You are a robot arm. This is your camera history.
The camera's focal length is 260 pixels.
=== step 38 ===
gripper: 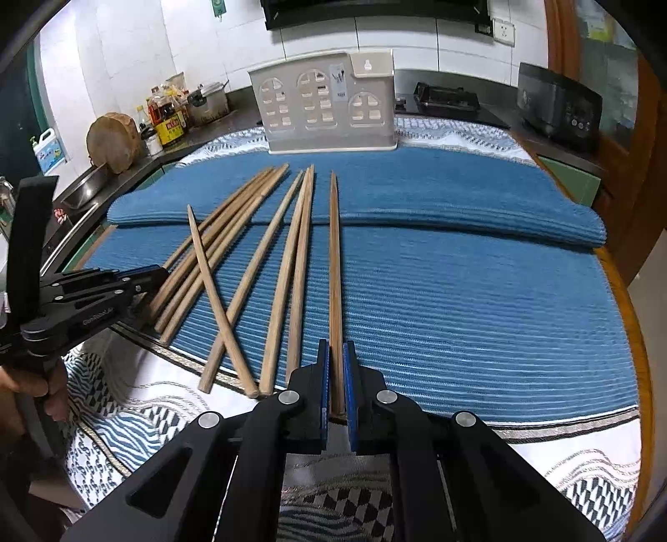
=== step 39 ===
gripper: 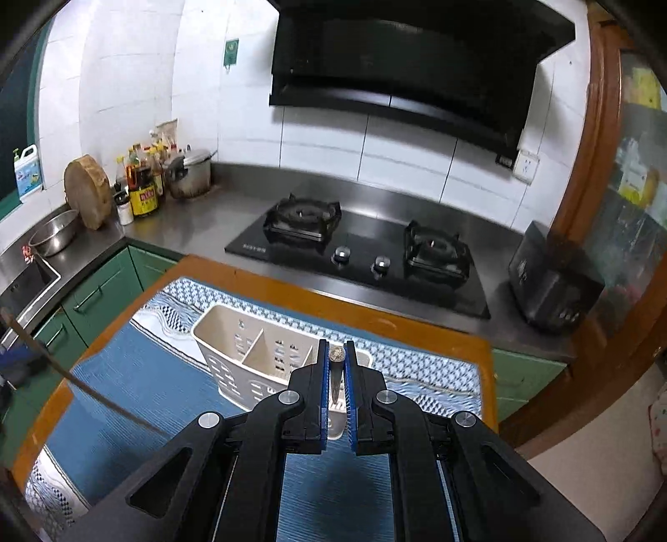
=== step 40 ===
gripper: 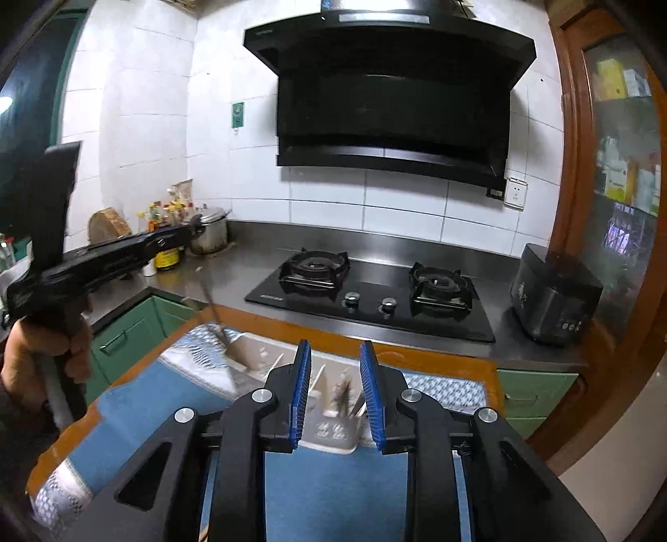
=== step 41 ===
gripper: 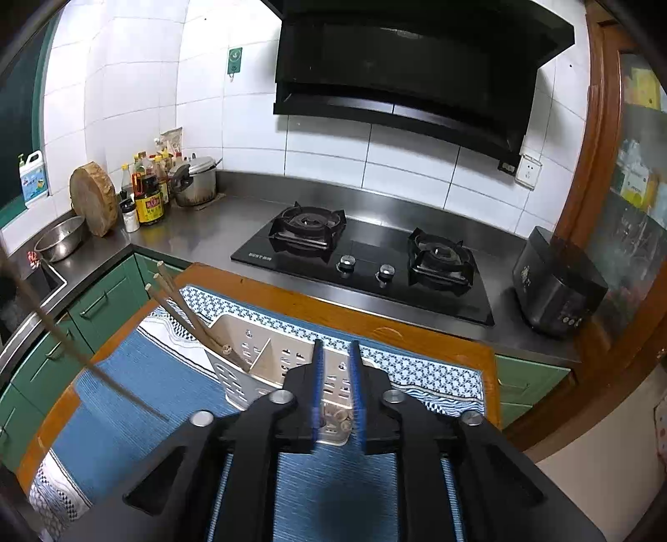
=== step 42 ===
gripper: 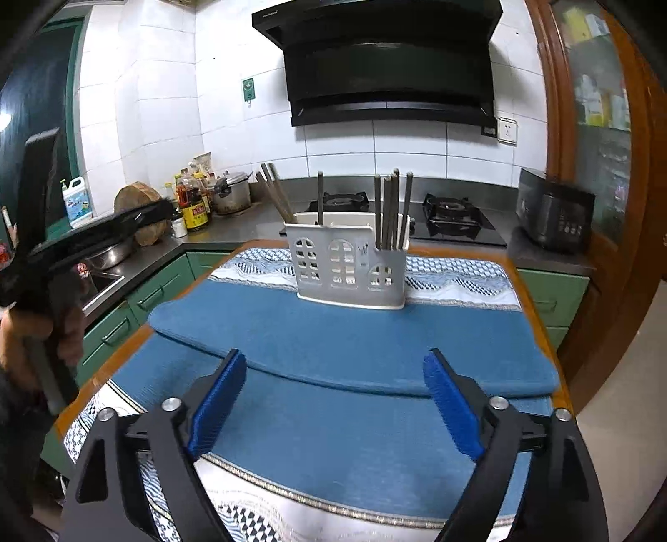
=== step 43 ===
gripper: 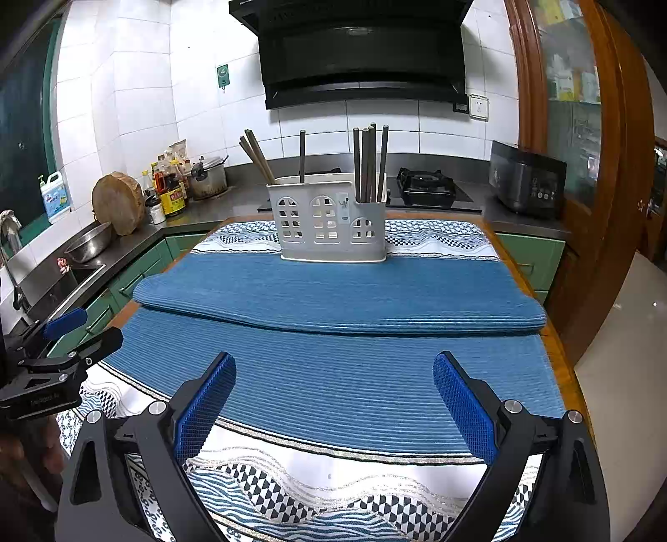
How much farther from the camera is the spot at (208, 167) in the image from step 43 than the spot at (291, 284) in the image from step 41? 406 millimetres
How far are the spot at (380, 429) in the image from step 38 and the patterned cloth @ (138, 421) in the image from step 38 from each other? 164 millimetres
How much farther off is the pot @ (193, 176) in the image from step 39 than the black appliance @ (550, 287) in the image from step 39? 382 millimetres
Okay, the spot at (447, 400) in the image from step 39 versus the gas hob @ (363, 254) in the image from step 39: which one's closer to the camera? The spot at (447, 400) in the image from step 39
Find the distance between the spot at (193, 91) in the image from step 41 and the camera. 821 millimetres
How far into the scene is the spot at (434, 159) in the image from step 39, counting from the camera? 799 millimetres
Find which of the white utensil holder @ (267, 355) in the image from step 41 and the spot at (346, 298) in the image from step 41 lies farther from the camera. The spot at (346, 298) in the image from step 41
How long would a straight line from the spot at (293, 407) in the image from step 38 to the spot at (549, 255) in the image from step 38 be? 228 millimetres
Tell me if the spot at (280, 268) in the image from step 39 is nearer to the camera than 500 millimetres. No
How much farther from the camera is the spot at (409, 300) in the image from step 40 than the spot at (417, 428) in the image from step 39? 728 millimetres
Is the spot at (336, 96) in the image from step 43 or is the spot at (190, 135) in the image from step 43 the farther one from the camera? The spot at (190, 135) in the image from step 43
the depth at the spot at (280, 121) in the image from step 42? 1062 millimetres
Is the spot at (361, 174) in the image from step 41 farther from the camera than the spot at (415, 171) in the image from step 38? Yes
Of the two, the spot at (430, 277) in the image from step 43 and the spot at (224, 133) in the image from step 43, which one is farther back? The spot at (224, 133) in the image from step 43
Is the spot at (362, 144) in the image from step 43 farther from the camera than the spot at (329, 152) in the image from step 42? No
